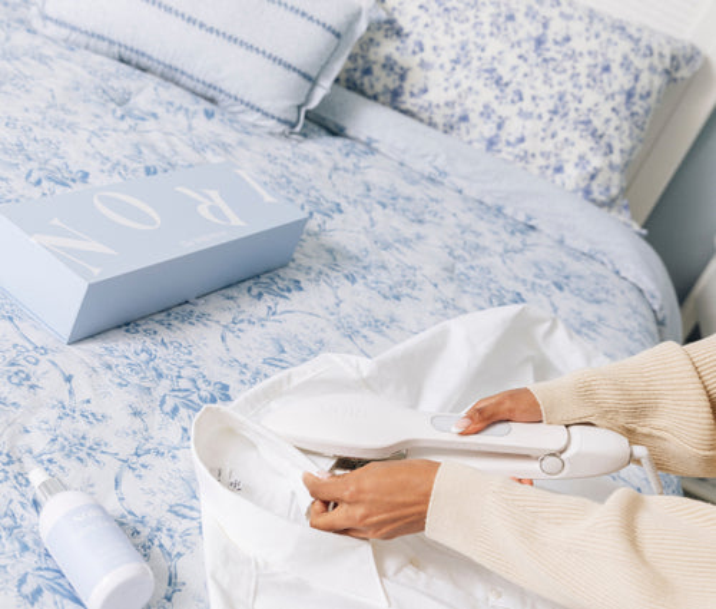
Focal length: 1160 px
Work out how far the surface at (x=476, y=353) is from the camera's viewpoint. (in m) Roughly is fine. approximately 1.57 meters
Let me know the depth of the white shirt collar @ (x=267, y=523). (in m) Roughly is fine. approximately 1.17 meters
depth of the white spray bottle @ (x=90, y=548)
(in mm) approximately 1109 millimeters
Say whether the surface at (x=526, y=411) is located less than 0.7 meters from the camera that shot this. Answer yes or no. no
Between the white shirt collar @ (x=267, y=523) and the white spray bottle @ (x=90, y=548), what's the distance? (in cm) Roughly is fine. approximately 18 centimeters
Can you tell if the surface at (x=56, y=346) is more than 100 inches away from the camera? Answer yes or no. no
